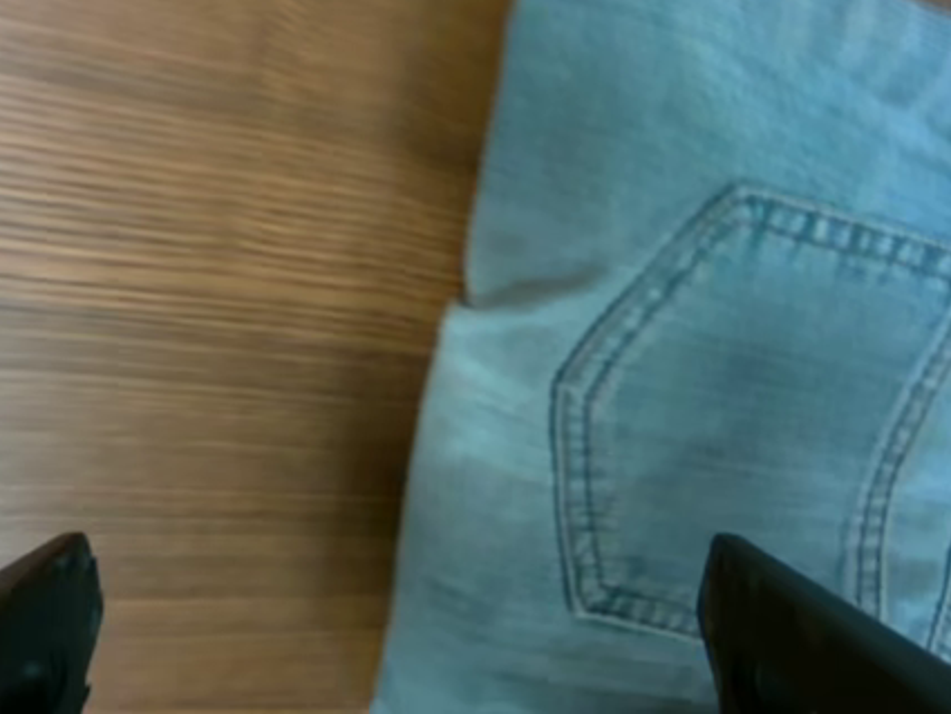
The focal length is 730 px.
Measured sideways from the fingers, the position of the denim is 11.3 cm right.
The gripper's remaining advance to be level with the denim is 12.2 cm.
